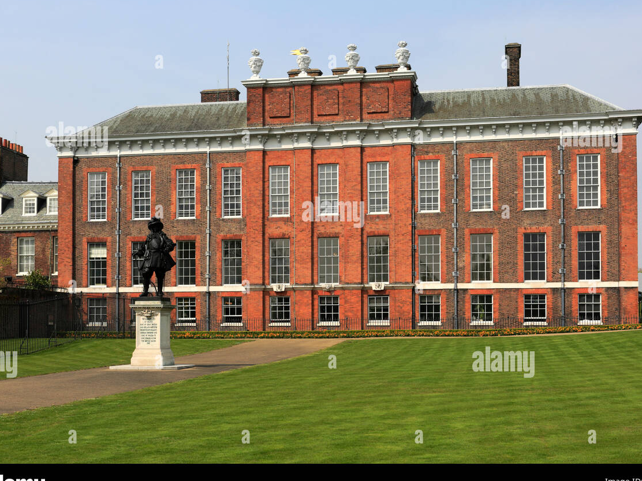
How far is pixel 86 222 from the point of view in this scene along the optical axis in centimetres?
4878

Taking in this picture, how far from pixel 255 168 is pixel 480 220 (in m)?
13.9

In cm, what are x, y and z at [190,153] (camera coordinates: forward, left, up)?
(4750, 813, 543)

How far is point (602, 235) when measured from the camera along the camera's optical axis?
42.2m

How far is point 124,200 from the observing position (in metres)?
48.3

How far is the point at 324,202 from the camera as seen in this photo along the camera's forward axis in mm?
45655

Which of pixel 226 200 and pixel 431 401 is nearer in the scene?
pixel 431 401

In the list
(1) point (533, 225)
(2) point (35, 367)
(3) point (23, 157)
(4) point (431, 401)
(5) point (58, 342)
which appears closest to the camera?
(4) point (431, 401)

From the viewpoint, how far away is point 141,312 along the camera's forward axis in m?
24.9

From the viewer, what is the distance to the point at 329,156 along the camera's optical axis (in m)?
45.6

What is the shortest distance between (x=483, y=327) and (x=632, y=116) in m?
14.2

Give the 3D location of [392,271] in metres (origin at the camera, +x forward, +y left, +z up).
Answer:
(44.32, -4.17, -1.81)

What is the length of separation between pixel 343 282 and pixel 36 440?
1323 inches

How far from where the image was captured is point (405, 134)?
44.6m

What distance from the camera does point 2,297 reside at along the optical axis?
36724 mm

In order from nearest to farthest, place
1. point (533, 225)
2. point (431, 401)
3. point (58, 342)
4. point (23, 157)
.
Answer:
point (431, 401)
point (58, 342)
point (533, 225)
point (23, 157)

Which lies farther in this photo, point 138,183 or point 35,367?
point 138,183

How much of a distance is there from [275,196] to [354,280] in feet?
23.2

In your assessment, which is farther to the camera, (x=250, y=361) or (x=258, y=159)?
(x=258, y=159)

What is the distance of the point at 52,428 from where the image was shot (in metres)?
13.0

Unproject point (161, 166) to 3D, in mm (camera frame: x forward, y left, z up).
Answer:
(47879, 10042, 4670)

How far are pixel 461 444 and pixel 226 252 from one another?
3740 cm

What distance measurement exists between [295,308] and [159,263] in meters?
20.1
